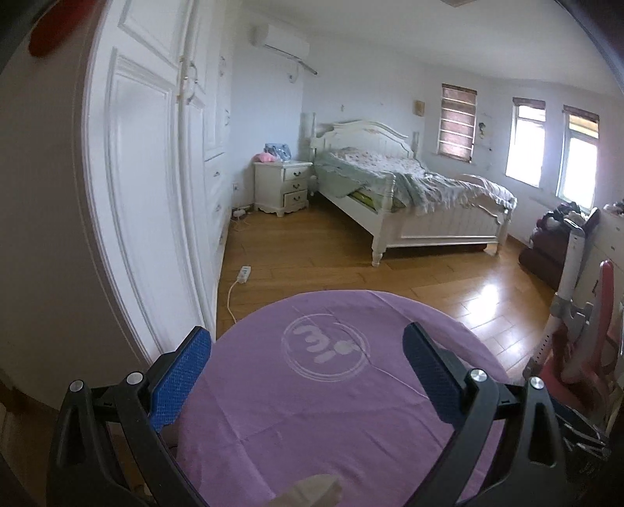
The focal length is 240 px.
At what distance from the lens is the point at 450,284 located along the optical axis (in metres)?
1.638

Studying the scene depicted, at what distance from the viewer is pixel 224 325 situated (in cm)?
114.9

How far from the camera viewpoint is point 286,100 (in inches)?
104.86

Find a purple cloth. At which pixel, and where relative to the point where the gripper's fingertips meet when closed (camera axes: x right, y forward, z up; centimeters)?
(332, 410), offset (3.5, 15.7, -17.4)

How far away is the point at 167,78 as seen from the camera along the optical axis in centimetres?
37.4

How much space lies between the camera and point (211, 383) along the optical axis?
0.312 meters

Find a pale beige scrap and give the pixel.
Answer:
[312,490]

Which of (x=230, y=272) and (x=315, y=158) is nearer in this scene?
(x=230, y=272)

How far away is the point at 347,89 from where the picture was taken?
2.902 meters

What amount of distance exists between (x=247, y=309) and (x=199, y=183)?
734 millimetres

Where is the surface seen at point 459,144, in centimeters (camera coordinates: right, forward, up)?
(268.6, 324.3, 204.4)

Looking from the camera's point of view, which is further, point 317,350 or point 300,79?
point 300,79

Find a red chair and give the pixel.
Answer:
[593, 339]

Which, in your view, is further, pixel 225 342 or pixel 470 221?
pixel 470 221

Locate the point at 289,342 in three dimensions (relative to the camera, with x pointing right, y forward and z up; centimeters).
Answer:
(-3.1, 40.2, -14.3)

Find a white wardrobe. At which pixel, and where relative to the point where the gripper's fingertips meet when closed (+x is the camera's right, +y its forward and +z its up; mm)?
(148, 176), offset (-339, 279, 216)

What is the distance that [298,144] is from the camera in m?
3.104

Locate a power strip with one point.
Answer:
(244, 274)

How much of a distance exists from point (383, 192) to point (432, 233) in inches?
23.84

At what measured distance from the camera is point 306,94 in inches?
110.74

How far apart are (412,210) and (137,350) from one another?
1.794 m

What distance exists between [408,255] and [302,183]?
5.005ft

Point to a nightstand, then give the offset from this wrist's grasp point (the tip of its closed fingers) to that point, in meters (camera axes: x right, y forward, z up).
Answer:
[283,187], offset (-0.262, 2.426, 0.839)
